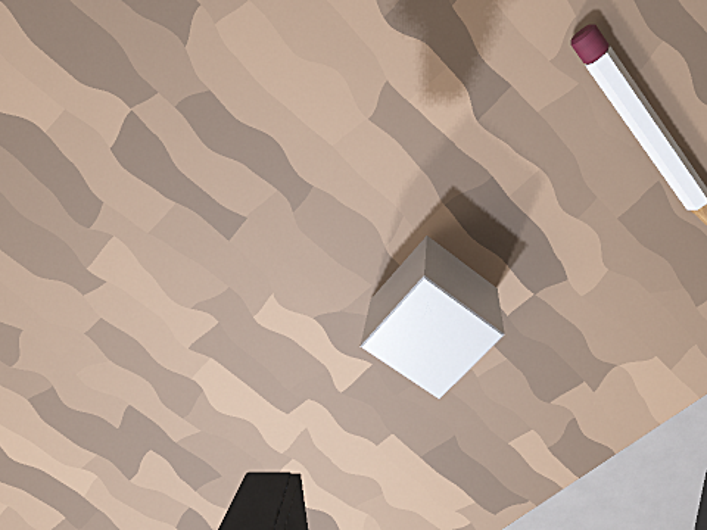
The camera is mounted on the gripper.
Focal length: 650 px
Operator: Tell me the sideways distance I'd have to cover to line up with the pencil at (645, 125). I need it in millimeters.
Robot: Roughly 52 millimeters right.
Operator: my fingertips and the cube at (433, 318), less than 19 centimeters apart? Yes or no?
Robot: Yes.
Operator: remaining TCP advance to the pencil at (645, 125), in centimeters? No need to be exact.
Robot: It's 11 centimeters.
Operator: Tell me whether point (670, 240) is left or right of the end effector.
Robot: Confirmed: right.
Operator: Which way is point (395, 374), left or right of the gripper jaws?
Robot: The answer is left.
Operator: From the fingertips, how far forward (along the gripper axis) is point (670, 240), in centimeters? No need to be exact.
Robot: Roughly 12 centimeters ahead of the tips.
